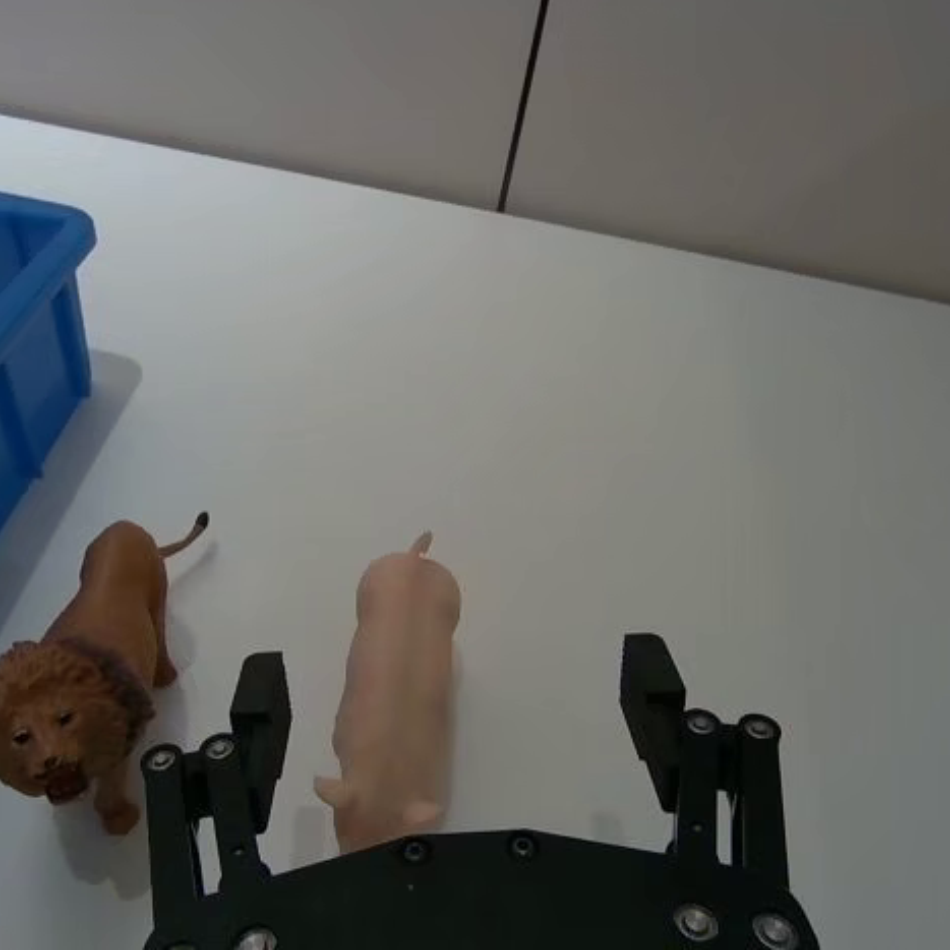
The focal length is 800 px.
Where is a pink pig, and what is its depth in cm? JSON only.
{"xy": [387, 796], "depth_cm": 17.9}
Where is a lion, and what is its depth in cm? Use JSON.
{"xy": [62, 706], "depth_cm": 15.8}
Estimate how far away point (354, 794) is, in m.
0.178
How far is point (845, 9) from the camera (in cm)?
40.3
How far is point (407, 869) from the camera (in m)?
0.109
